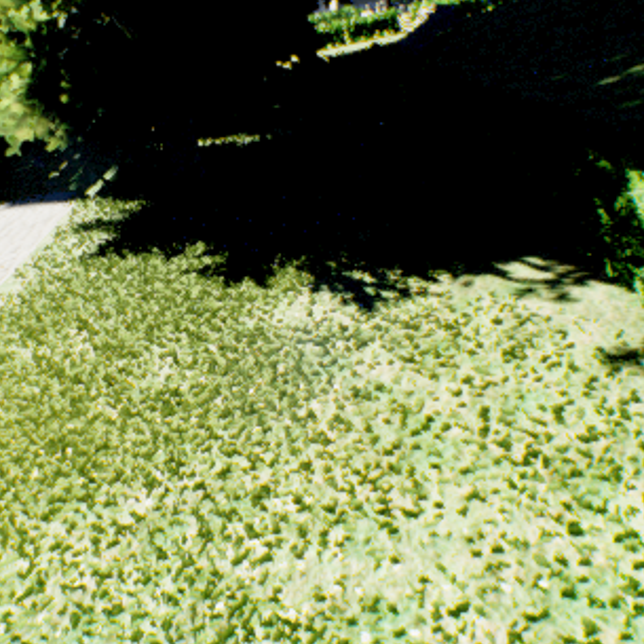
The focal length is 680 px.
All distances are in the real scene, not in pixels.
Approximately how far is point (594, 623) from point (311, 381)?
4.26m

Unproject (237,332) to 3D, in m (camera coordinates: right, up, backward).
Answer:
(-1.39, -0.14, -10.63)

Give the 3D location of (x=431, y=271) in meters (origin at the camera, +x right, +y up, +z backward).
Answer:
(1.68, 0.89, -11.70)

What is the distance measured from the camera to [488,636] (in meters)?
5.64

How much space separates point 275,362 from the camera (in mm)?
9590

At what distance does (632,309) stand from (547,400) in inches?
95.6

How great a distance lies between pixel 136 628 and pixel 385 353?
16.1 feet

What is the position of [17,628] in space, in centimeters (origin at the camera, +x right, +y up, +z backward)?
(-275, -274, -597)

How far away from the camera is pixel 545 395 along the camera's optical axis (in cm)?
823

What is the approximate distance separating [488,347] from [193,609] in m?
5.09

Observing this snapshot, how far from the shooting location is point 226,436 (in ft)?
27.1

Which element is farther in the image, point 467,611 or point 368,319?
point 368,319

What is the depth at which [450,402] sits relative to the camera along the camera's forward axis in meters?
8.40

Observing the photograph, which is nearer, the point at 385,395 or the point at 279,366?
the point at 385,395

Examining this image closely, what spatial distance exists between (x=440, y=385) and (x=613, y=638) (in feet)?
11.5

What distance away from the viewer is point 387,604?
5900mm

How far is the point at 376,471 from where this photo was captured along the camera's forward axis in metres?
7.43

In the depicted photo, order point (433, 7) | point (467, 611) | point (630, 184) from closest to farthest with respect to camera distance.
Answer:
point (467, 611), point (630, 184), point (433, 7)

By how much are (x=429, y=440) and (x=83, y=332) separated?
6.51 metres

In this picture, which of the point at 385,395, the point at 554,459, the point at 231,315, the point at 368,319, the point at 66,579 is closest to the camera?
the point at 66,579

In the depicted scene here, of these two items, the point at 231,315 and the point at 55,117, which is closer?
the point at 231,315

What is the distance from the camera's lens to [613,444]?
24.4ft

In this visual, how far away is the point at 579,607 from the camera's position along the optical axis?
231 inches
